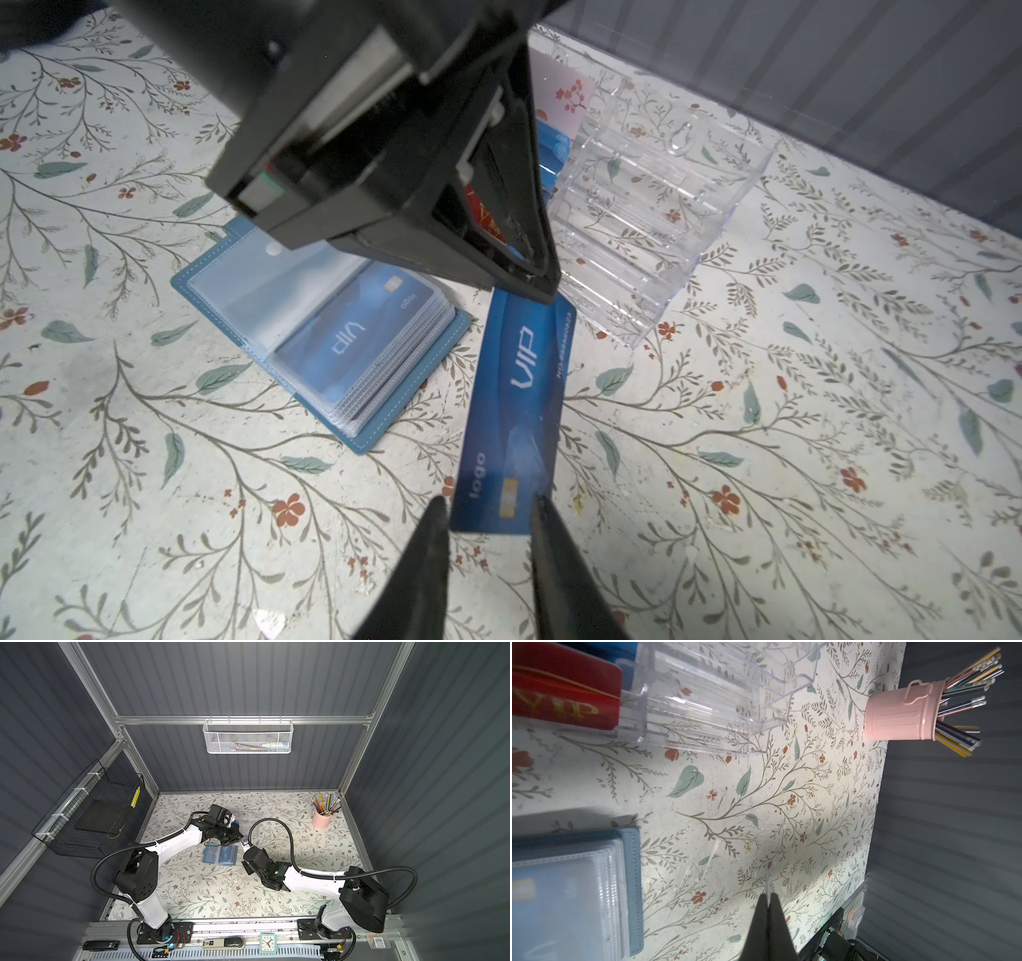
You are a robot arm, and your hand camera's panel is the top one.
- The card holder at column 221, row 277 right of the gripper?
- No
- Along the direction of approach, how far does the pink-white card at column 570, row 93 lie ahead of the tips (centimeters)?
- 21.3 cm
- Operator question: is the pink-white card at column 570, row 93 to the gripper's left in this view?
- No
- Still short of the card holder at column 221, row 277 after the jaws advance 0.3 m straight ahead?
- No
